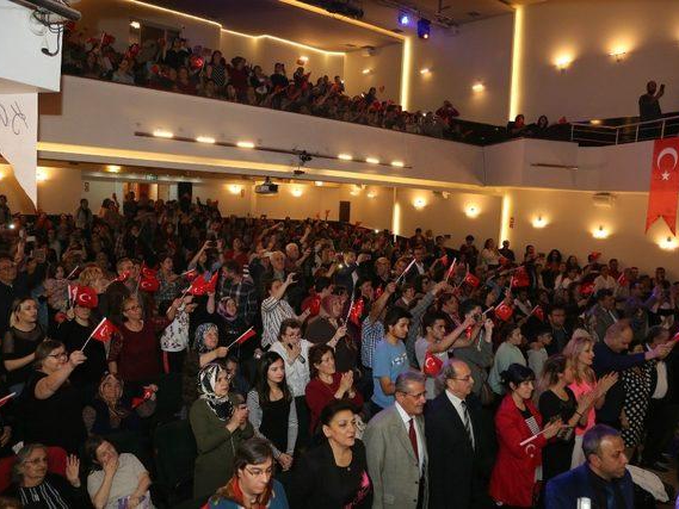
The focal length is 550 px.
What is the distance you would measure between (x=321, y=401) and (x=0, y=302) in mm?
2977

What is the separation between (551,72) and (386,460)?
15306 millimetres

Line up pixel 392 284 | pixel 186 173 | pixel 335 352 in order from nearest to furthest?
1. pixel 335 352
2. pixel 392 284
3. pixel 186 173

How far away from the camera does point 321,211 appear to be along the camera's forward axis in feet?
71.5

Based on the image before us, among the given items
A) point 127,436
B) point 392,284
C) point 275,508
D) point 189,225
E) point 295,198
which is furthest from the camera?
point 295,198

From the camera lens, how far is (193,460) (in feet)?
12.1

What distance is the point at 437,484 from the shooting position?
343 centimetres

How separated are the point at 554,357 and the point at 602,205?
10.8 meters

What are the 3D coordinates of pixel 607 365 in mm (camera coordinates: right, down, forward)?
(2382, 985, 4901)

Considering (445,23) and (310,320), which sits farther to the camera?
(445,23)

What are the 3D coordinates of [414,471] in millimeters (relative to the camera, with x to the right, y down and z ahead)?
(452, 1308, 3302)

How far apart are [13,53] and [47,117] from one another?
788 cm

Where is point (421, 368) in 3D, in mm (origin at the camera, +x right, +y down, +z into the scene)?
(704, 980, 4694)

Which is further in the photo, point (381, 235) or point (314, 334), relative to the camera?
point (381, 235)

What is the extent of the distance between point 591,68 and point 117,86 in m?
12.3

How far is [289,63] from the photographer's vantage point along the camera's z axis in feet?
66.2

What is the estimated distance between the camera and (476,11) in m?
16.9

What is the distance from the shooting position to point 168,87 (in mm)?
10200

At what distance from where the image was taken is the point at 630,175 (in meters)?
12.7

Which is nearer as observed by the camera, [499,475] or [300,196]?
[499,475]

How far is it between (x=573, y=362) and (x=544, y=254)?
10542 millimetres

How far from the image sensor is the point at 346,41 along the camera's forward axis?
20259 mm

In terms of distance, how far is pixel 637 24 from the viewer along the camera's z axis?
14074mm
